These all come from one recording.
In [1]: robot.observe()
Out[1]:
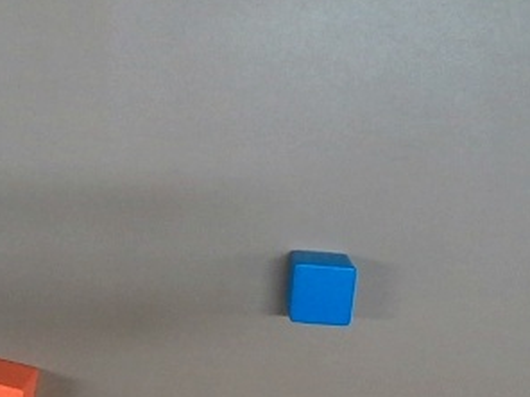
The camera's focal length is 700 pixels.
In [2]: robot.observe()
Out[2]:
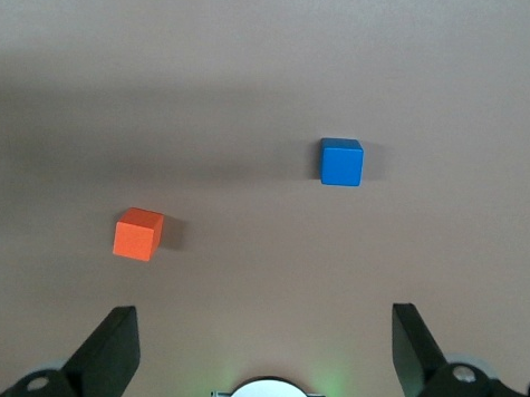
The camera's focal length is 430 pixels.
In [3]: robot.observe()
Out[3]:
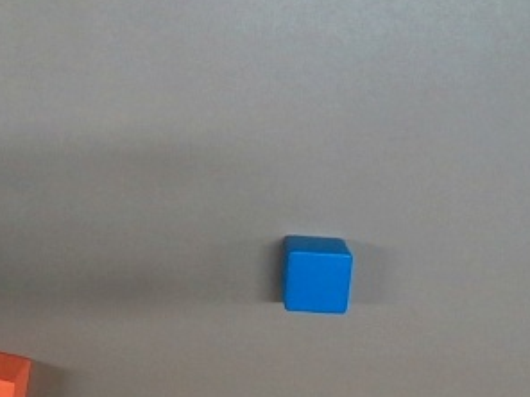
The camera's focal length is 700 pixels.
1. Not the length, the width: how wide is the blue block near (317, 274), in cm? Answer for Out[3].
5.5 centimetres
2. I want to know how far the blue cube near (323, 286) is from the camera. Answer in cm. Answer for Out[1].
54.9 centimetres
